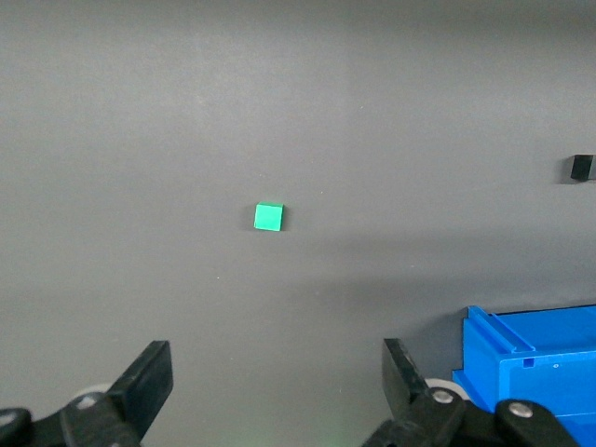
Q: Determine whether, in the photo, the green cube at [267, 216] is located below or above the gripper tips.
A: Above
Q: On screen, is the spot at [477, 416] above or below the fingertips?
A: Below
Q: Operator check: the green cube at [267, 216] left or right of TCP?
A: Left
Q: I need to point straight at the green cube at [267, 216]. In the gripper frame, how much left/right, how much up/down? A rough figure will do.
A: Left 4 centimeters and up 5 centimeters
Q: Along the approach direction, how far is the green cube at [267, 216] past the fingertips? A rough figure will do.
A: 36 centimeters
